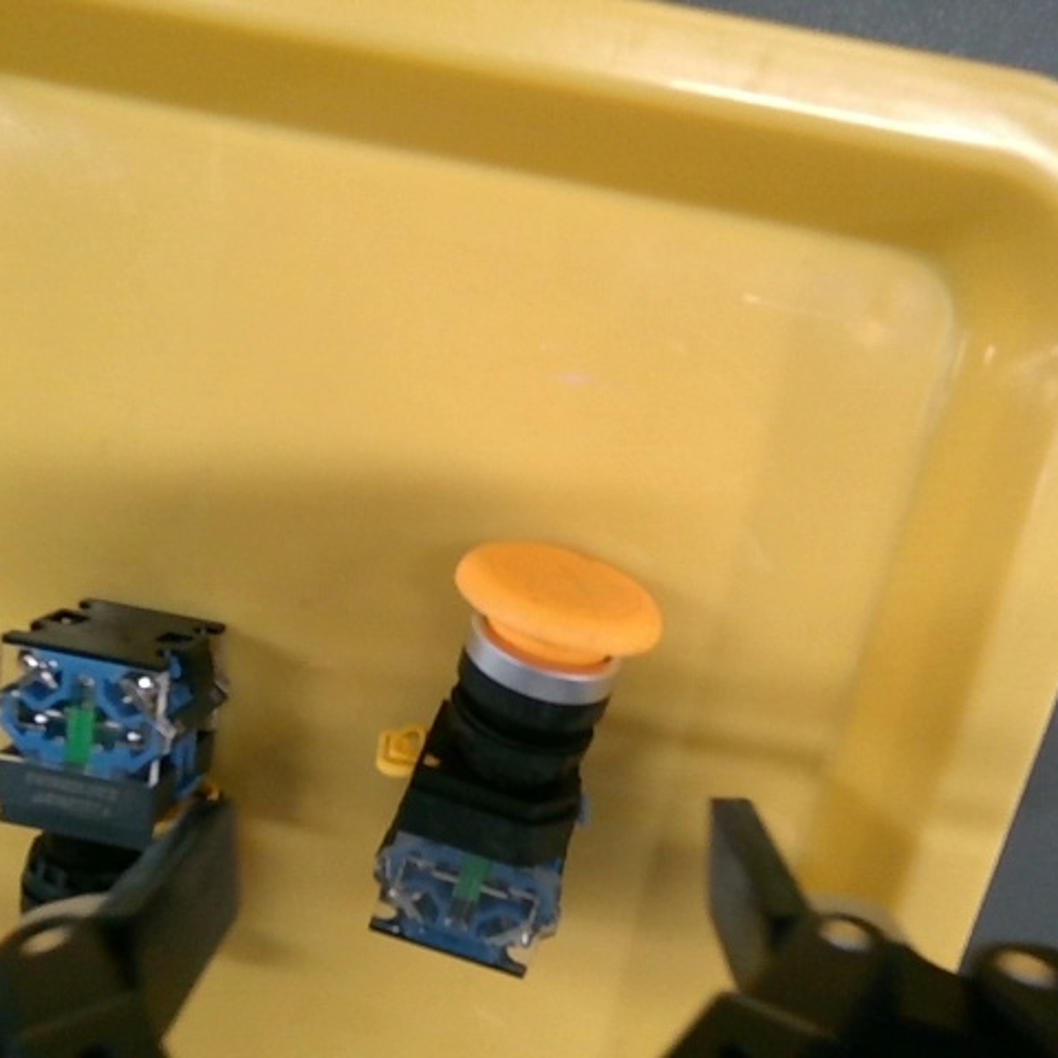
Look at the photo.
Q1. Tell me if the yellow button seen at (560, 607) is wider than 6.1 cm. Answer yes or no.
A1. No

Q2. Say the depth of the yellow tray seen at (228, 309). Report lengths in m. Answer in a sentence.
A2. From the viewpoint of this photo, the yellow tray seen at (228, 309) is 0.170 m away.

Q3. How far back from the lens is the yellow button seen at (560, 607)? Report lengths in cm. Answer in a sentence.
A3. The z-distance from the camera to the yellow button seen at (560, 607) is 14.8 cm.

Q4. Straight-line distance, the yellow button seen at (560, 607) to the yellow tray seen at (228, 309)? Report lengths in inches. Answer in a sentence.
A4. The yellow button seen at (560, 607) and the yellow tray seen at (228, 309) sit about 3.5 in from each other.

